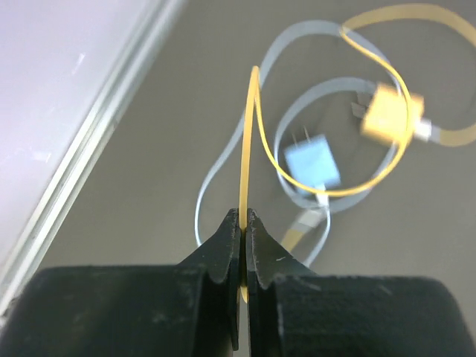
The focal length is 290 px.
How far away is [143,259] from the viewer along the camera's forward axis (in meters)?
0.305

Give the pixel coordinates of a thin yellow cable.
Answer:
[248, 134]

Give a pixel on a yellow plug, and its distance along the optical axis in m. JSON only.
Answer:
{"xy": [389, 111], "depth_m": 0.264}

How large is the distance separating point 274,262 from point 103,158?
287 millimetres

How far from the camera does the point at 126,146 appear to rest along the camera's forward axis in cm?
31.4

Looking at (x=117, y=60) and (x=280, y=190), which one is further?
(x=117, y=60)

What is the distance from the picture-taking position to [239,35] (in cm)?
30.9

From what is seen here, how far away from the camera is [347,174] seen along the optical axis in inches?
11.42

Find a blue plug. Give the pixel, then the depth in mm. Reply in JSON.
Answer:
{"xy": [311, 165], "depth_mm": 270}

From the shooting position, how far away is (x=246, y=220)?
125mm

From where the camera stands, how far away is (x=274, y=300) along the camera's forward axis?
3.4 centimetres

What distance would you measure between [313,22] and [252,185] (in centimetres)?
18.3

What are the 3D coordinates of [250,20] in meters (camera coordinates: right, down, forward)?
(0.009, -0.170, 0.309)

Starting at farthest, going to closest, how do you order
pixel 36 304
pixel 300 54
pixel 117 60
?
1. pixel 117 60
2. pixel 300 54
3. pixel 36 304

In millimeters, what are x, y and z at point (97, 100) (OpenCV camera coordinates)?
(-177, -95, 352)

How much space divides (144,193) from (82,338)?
292 millimetres

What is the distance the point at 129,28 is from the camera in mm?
347

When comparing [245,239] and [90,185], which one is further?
[90,185]

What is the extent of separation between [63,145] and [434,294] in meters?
0.391

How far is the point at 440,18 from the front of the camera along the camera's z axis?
29.2 cm
